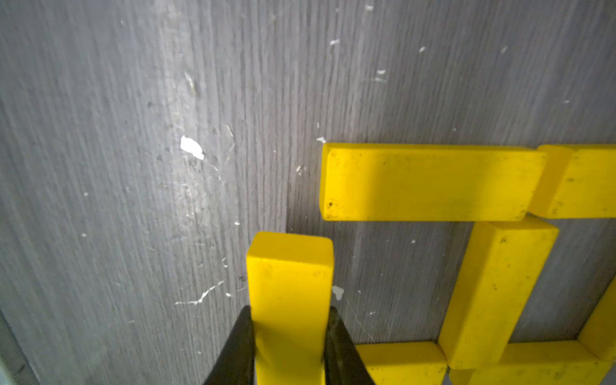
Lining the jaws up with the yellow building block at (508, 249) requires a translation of 94 millimeters to the right and 23 millimeters up.
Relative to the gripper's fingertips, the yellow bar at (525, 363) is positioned 137 millimeters to the right, 57 millimeters down and 13 millimeters forward.
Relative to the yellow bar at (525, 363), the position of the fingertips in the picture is higher.
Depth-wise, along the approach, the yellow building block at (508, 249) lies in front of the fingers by 15 millimeters.
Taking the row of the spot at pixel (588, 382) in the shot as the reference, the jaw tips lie above it.
